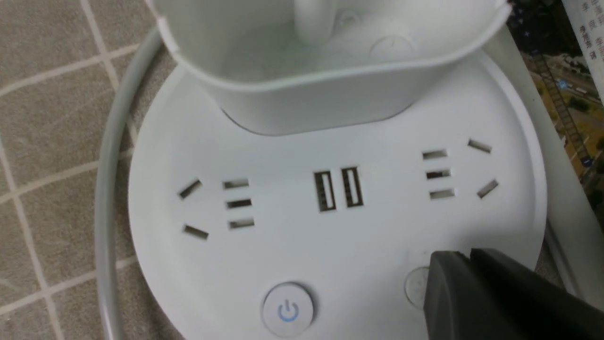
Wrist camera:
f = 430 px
Input: Locate a power button and estimate the distance from the camera (millimeters). If something is missing from the image, reply "unknown".
Output: 287,310, 128 mm
Input: Give the depth of the spot at 490,298 relative to the camera.
Output: 93 mm
Input: Could you work out the distance between the spot at 258,60 and the spot at 243,191?
Output: 42 mm
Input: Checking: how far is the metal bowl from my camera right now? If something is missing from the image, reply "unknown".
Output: unknown
